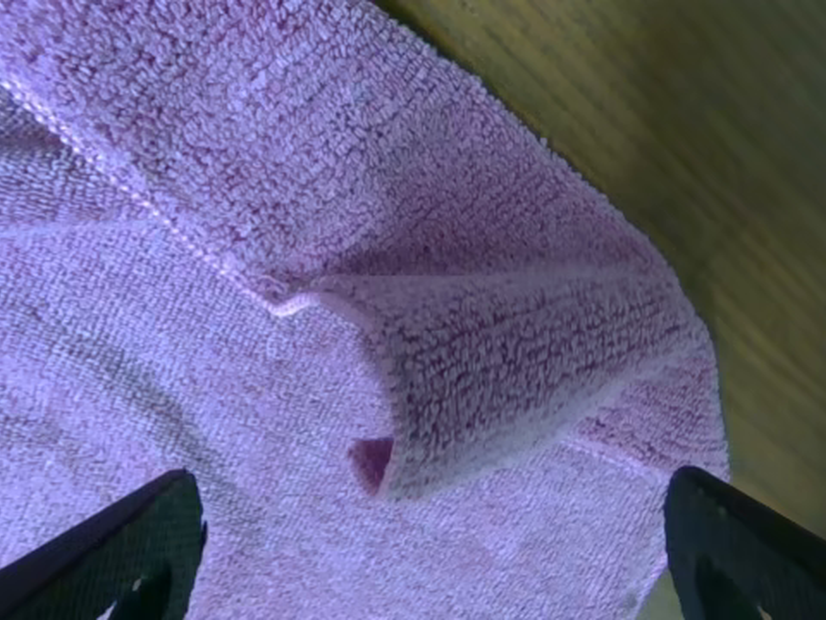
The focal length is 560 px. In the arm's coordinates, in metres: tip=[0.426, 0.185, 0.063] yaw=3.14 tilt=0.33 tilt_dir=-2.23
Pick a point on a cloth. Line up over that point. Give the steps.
Cloth: pixel (252, 264)
Spot straight below the gripper: (376, 386)
Gap right in the picture ≈ -0.033 m
Gap up in the picture ≈ 0.037 m
Picture right, in the arm's axes = (cos(yaw), sin(yaw)) = (cos(3.14), sin(3.14)) = (-1.000, 0.002)
Picture up, in the arm's axes = (-sin(yaw), cos(yaw)) = (-0.002, -1.000)
Move = gap right · picture right + gap up · picture up = -0.033 · (-1.000, 0.002) + 0.037 · (-0.002, -1.000) = (0.033, -0.037) m
Goal = tip + move = (0.426, 0.185) + (0.033, -0.037) = (0.459, 0.148) m
Distance to move = √(0.033² + (-0.037)²) = 0.050 m
Lined up already (within 0.02 m)? 0.050 ≥ 0.02, so no
